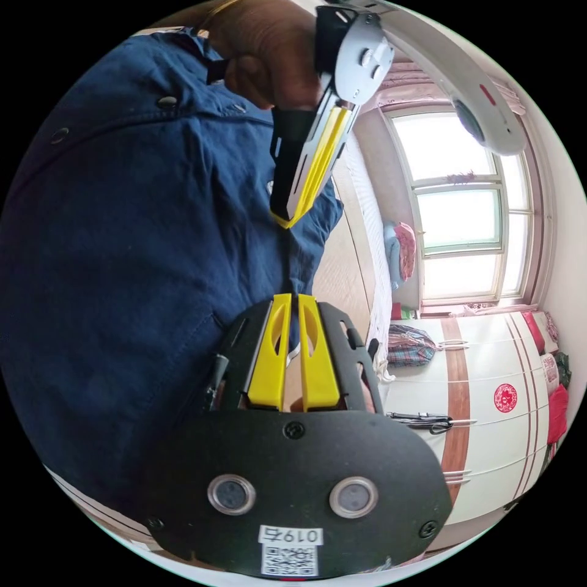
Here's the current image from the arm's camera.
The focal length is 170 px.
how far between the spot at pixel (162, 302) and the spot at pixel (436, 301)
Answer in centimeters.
About 405.3 cm apart.
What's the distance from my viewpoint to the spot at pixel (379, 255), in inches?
55.4 in or so.
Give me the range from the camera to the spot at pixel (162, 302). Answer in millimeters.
111 mm.
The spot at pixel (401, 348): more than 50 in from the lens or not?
Yes.
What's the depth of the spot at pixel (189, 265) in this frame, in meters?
Depth: 0.131 m.
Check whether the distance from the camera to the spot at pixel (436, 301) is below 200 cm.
No.
